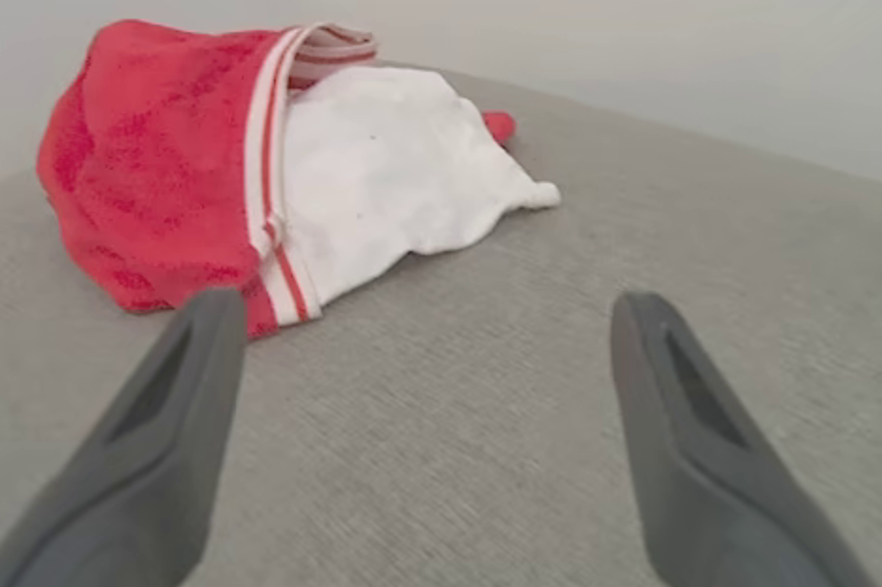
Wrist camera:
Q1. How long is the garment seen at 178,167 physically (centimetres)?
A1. Approx. 21.5 cm

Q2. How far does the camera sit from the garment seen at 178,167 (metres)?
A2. Approx. 0.369 m

